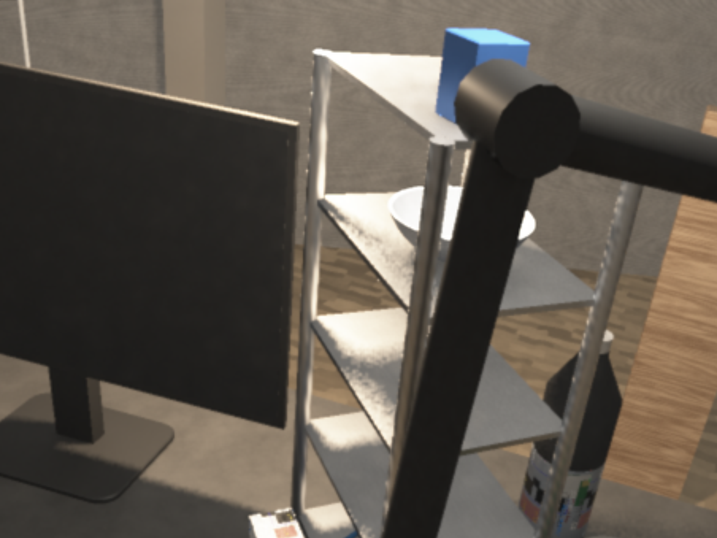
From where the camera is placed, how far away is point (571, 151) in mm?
491

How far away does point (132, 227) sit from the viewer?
938 millimetres

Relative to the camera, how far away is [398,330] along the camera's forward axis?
2.926ft

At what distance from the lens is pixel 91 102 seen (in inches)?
35.15

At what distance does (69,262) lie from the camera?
98.8 cm

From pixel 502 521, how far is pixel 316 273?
0.32 m

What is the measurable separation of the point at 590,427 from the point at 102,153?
1.969 feet

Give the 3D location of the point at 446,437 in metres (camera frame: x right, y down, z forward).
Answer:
(0.063, 0.120, 0.577)

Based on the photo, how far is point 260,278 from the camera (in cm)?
90.8

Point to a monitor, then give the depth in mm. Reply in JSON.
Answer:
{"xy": [62, 242], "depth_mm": 979}

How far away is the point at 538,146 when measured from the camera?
48.3 centimetres

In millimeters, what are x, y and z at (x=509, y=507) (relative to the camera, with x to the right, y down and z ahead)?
(161, 254, 849)

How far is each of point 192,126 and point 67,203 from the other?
193mm

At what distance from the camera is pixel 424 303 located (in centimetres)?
61.2
